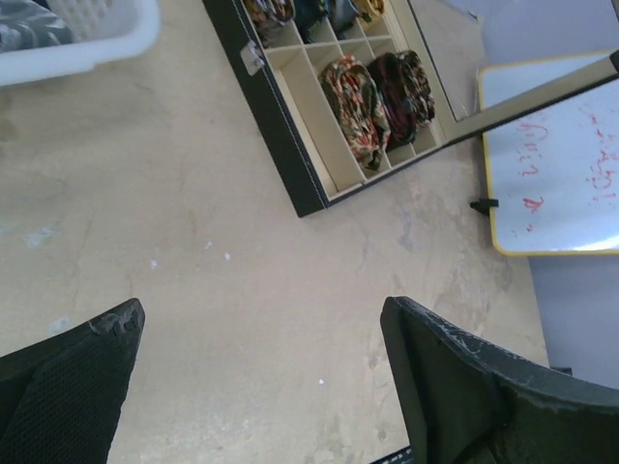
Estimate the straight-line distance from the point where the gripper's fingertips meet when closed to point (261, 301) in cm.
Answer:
26.5

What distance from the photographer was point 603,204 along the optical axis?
0.65 metres

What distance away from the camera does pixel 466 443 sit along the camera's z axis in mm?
94

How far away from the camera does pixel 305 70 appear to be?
0.45m

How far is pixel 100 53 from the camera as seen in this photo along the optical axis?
9.80 inches

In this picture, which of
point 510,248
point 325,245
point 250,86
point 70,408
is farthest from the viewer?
point 510,248

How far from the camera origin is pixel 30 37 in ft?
0.86

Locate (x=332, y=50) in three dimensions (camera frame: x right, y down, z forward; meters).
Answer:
(0.026, -0.213, 0.490)

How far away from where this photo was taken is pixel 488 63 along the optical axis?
863mm

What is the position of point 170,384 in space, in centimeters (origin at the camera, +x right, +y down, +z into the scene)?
(-11.5, 12.6, 33.6)

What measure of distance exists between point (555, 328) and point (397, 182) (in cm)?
47.1

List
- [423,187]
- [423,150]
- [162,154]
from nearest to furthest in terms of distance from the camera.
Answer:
1. [162,154]
2. [423,150]
3. [423,187]

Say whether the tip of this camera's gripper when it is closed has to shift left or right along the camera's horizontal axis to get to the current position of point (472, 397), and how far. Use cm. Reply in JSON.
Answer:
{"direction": "right", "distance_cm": 4.9}

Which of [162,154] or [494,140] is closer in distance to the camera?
[162,154]

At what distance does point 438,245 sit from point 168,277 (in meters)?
0.41

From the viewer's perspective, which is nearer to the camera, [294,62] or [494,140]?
[294,62]

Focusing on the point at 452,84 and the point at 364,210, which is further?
the point at 452,84

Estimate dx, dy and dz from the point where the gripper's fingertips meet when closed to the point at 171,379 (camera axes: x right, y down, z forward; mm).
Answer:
(-101, 96, 190)

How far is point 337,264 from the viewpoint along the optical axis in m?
0.48

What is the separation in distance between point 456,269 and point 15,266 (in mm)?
552

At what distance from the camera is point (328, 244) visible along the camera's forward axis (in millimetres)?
478

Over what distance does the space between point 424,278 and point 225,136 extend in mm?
330

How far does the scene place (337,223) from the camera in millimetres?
494

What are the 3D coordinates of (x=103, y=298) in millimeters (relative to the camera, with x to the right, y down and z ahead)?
(-162, 52, 317)

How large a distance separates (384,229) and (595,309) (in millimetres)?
471

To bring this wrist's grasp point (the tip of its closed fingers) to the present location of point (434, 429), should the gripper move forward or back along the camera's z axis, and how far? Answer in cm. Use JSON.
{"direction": "back", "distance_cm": 3.5}

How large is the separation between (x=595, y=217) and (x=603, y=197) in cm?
3.5
